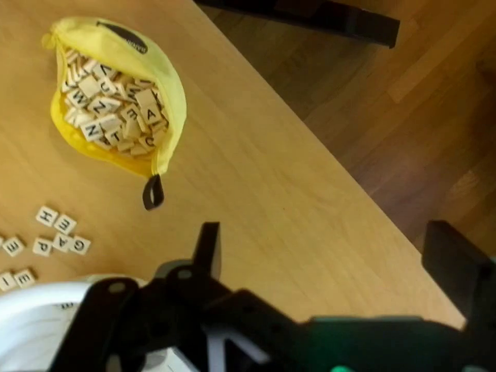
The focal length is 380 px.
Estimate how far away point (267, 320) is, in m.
0.088
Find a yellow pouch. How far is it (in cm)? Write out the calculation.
Pixel: (99, 37)
Endpoints: (77, 150), (160, 49)
Size in pixels = sqrt((160 - 77)**2 + (150 - 49)**2) = 131 px
True size ~ 13.5 cm
Distance from the camera = focal length * true size / size in pixels = 380 * 13.5 / 131 = 39.2 cm
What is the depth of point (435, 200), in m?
1.204
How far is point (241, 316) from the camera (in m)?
0.089
